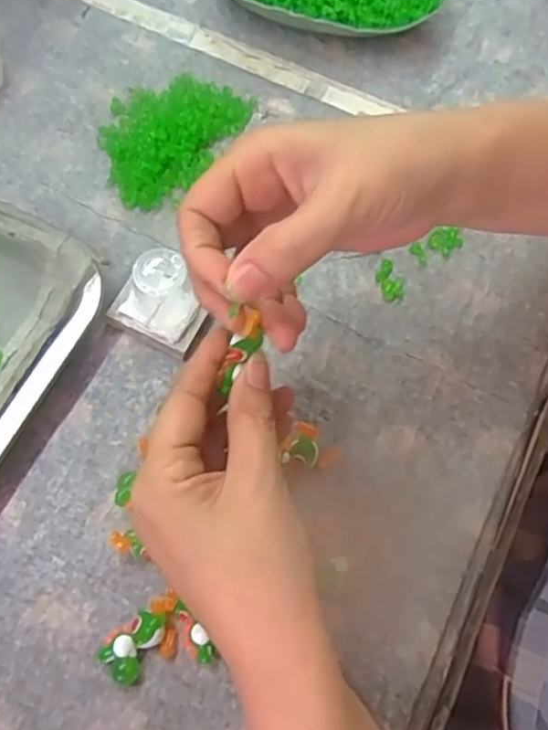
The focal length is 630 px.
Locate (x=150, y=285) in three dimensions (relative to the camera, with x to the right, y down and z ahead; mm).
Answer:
(-62, -40, 308)

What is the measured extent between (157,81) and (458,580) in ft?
1.156

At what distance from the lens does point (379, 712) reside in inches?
11.59

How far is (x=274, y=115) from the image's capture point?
0.410 metres

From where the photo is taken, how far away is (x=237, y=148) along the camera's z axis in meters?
0.230

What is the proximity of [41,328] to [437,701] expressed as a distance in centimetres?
27.0

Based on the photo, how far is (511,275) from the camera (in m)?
0.377

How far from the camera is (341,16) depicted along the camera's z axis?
417mm

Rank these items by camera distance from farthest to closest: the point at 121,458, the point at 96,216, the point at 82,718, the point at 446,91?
the point at 446,91
the point at 96,216
the point at 121,458
the point at 82,718

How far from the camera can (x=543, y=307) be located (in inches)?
14.76

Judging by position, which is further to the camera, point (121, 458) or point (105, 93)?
point (105, 93)

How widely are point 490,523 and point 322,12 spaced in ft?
1.110

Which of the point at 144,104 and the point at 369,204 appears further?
the point at 144,104

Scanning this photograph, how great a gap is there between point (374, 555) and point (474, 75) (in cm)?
32.8

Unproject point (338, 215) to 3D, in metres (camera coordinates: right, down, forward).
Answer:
(0.022, -0.053, 0.220)

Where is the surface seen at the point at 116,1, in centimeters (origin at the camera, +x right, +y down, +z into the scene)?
(-11.4, -26.3, 43.2)

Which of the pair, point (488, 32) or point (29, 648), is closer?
point (29, 648)

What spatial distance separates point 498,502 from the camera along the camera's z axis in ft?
1.106

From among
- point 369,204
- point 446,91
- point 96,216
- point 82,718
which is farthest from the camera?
point 446,91

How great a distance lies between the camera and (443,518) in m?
0.326

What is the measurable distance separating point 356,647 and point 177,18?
1.355ft

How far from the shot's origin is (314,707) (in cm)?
22.1

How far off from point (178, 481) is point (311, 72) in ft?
1.043
